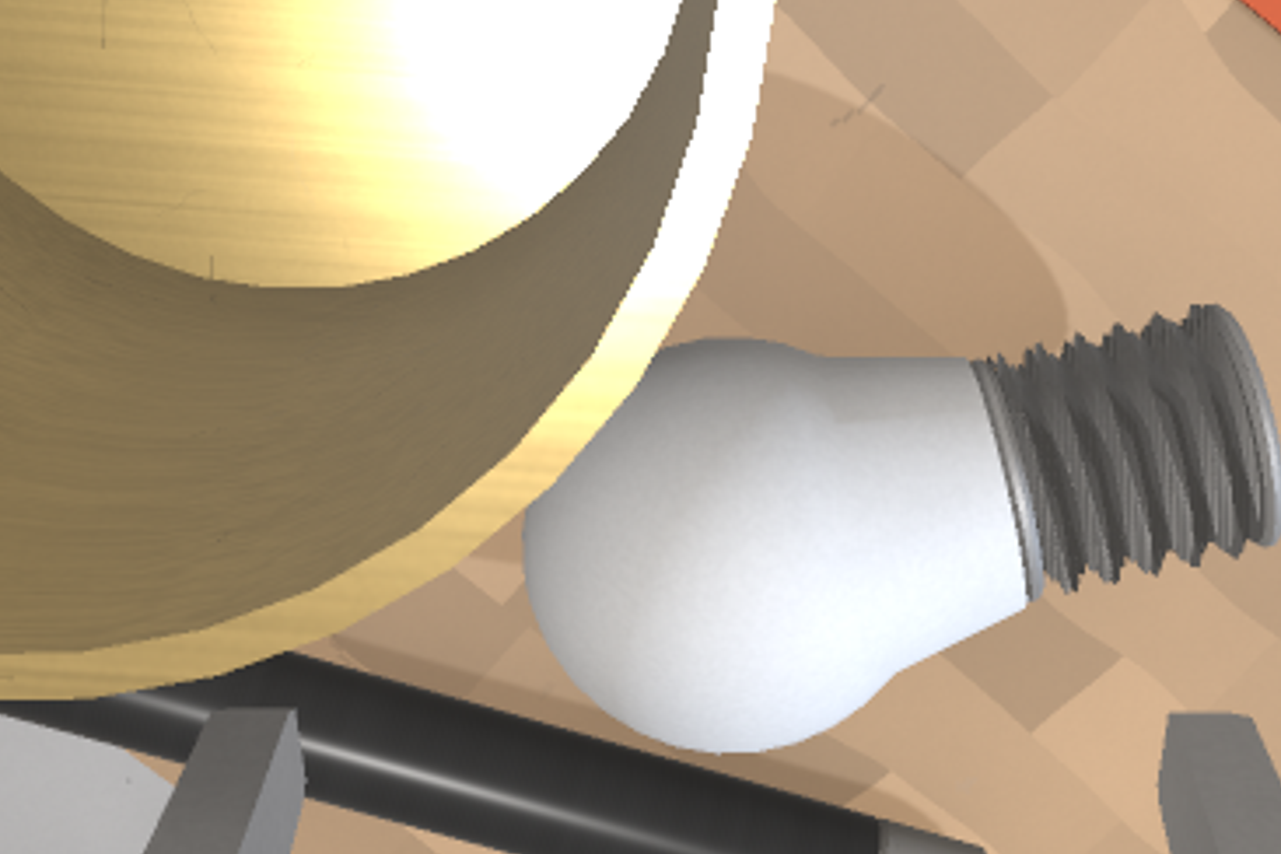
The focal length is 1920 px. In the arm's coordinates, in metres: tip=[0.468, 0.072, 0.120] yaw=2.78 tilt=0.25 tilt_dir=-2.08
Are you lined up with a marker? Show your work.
Marker: at (579, 803)
Spot straight below the gripper: (722, 599)
Error right in the image ≈ -0.014 m
Error up in the image ≈ -0.035 m
Image right, in the arm's axes = (cos(yaw), sin(yaw)) = (cos(2.78), sin(2.78)) = (-0.935, 0.354)
Image up, in the arm's axes = (-sin(yaw), cos(yaw)) = (-0.354, -0.935)
Move = error right * image right + error up * image up = -0.014 * (-0.935, 0.354) + (-0.035) * (-0.354, -0.935) = (0.025, 0.028) m
New position = tip + move = (0.468, 0.072) + (0.025, 0.028) = (0.493, 0.100) m
Distance to move = sqrt(0.025^2 + 0.028^2) = 0.038 m
Lined up (within 0.02 m)? 0.038 >= 0.02, so no
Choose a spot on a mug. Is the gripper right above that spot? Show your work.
Mug: at (159, 99)
Spot straight below the gripper: (722, 599)
Error right in the image ≈ -0.056 m
Error up in the image ≈ 0.040 m
Image right, in the arm's axes = (cos(yaw), sin(yaw)) = (cos(2.78), sin(2.78)) = (-0.935, 0.354)
Image up, in the arm's axes = (-sin(yaw), cos(yaw)) = (-0.354, -0.935)
Move = error right * image right + error up * image up = -0.056 * (-0.935, 0.354) + 0.040 * (-0.354, -0.935) = (0.038, -0.057) m
New position = tip + move = (0.468, 0.072) + (0.038, -0.057) = (0.506, 0.015) m
Distance to move = sqrt(0.038^2 + (-0.057)^2) = 0.069 m
Lined up (within 0.02 m)? 0.069 >= 0.02, so no
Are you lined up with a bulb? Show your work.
Bulb: at (876, 512)
Spot straight below the gripper: (722, 599)
Error right in the image ≈ 0.015 m
Error up in the image ≈ 0.007 m
Image right, in the arm's axes = (cos(yaw), sin(yaw)) = (cos(2.78), sin(2.78)) = (-0.935, 0.354)
Image up, in the arm's axes = (-sin(yaw), cos(yaw)) = (-0.354, -0.935)
Move = error right * image right + error up * image up = 0.015 * (-0.935, 0.354) + 0.007 * (-0.354, -0.935) = (-0.017, -0.001) m
New position = tip + move = (0.468, 0.072) + (-0.017, -0.001) = (0.451, 0.071) m
Distance to move = sqrt((-0.017)^2 + (-0.001)^2) = 0.017 m
Lined up (within 0.02 m)? 0.017 < 0.02, so yes
